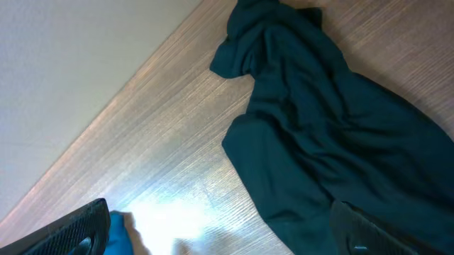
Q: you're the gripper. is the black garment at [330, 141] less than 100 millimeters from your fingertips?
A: no
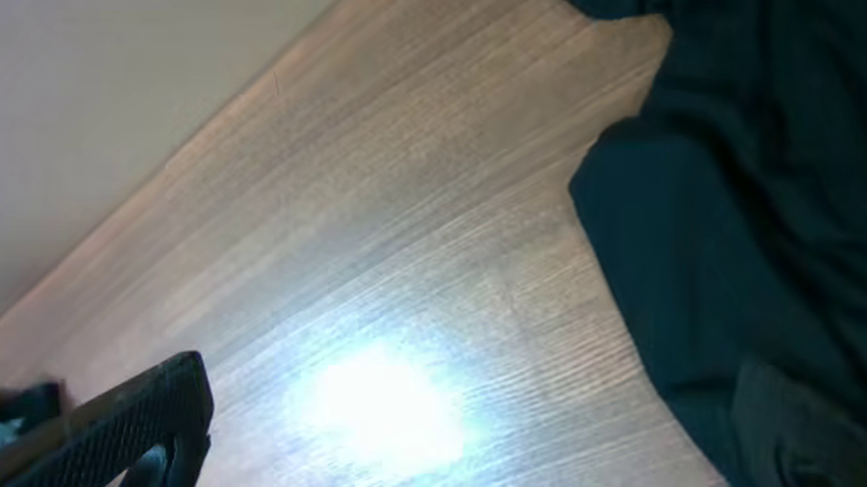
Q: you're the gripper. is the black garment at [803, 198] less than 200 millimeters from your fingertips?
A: no
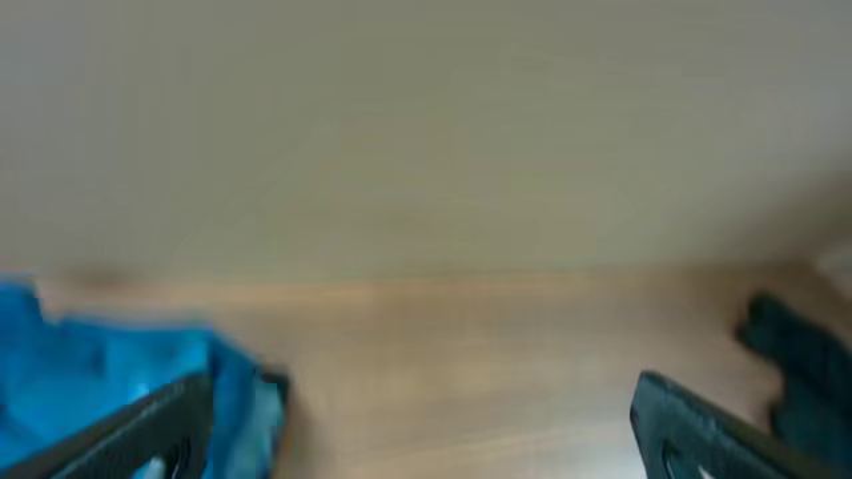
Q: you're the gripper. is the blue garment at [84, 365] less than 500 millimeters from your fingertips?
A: yes
